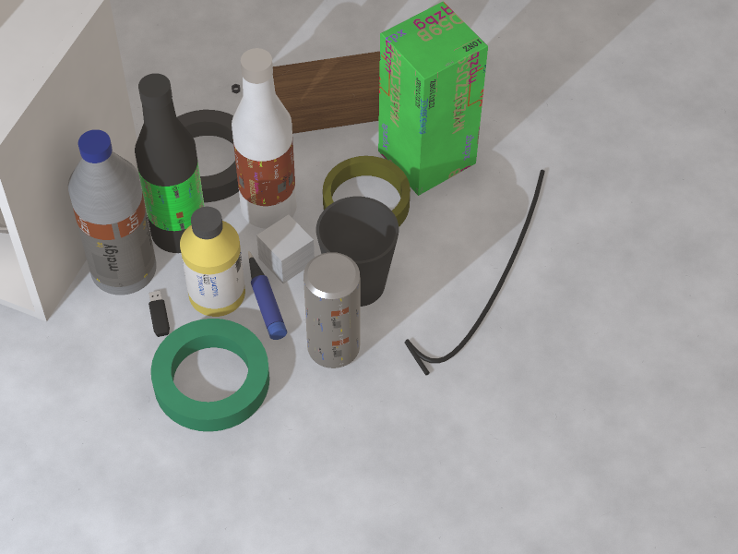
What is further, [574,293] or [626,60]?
[626,60]

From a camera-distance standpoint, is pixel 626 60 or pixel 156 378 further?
pixel 626 60

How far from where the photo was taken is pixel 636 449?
143.8cm

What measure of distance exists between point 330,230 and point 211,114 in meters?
0.23

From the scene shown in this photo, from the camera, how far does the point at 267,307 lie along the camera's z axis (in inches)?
59.24

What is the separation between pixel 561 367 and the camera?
4.885ft

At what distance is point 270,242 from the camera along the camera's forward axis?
4.991ft

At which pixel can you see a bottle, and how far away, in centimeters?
(263, 145), 146.7 centimeters

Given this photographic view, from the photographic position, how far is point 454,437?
1.44m

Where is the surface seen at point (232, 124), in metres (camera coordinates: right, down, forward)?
(-0.135, -0.152, 1.479)

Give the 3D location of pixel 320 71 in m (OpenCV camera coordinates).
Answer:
(-0.053, -0.226, 1.634)

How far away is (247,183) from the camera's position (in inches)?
60.05

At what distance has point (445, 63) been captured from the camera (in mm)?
1463

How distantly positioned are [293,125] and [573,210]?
321mm

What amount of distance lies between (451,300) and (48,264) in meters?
0.41

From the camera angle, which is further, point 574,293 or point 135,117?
point 135,117

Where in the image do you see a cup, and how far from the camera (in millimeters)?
[361,240], 1530 millimeters

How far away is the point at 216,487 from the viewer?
4.635 ft

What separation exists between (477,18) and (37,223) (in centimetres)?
61.2
